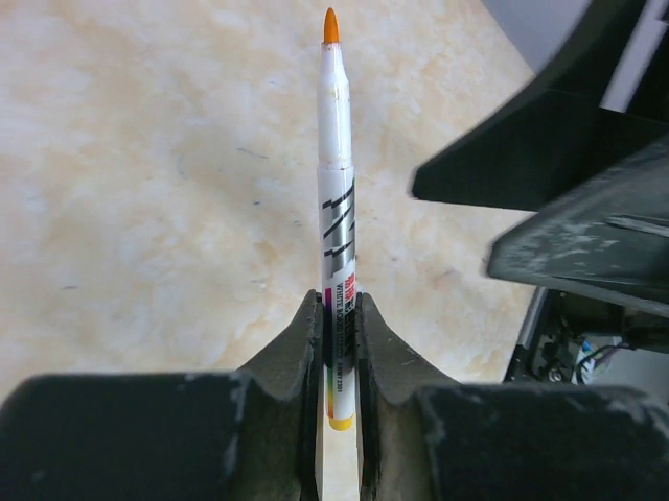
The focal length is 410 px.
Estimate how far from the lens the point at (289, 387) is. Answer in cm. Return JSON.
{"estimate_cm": 7.0}

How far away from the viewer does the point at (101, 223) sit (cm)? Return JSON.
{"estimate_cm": 25.4}

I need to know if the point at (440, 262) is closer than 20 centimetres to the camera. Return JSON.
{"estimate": false}

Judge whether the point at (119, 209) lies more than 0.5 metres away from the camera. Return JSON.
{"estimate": false}

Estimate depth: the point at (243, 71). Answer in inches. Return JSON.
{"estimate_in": 12.5}

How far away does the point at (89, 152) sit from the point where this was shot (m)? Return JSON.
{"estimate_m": 0.256}

